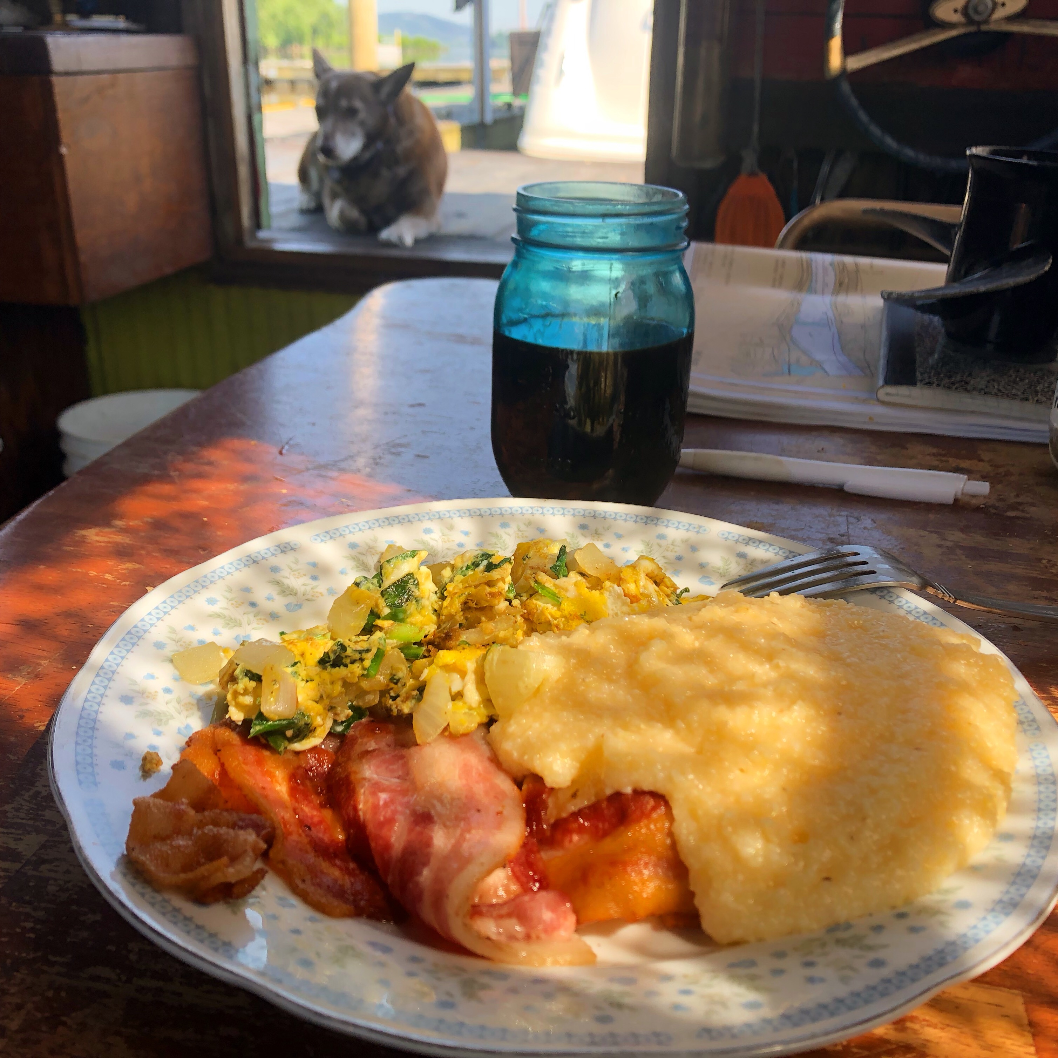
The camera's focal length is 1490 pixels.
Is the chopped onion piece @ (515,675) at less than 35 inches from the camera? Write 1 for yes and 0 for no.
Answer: 1
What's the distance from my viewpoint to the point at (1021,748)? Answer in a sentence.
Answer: I'd say 18.3 inches.
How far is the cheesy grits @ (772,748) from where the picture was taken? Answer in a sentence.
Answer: It's 17.6 inches away.
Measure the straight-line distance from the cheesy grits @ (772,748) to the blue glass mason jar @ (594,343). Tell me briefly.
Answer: Roughly 8.1 inches in a straight line.
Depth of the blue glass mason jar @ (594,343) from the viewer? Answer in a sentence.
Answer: That's 23.2 inches.
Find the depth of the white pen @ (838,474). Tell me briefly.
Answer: Depth: 27.1 inches.
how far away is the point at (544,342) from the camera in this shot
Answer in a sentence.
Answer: The depth is 23.5 inches.
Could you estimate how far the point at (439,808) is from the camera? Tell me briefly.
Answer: 17.7 inches, roughly.
